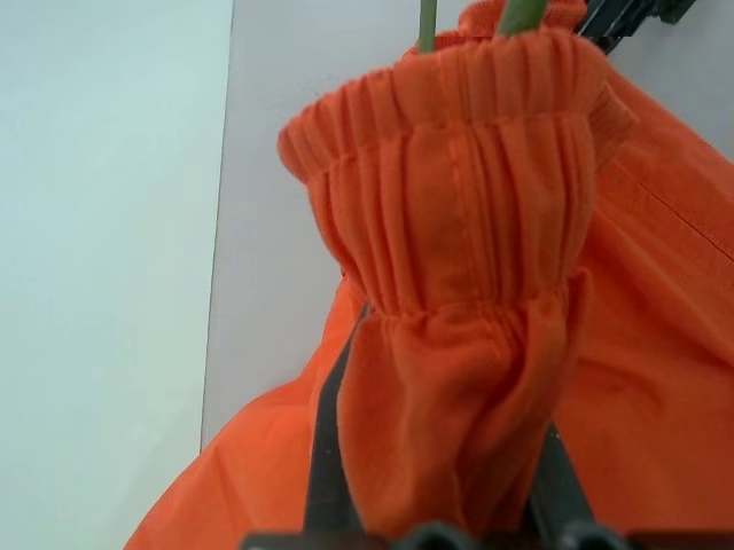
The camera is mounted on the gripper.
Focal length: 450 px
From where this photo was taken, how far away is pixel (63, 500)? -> 0.313 m.
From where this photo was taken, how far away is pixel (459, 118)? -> 0.060 m.
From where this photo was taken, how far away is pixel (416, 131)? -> 0.061 m.
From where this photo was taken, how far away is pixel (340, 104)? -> 0.063 m.
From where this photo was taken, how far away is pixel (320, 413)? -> 0.071 m.
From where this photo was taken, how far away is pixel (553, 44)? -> 0.061 m.
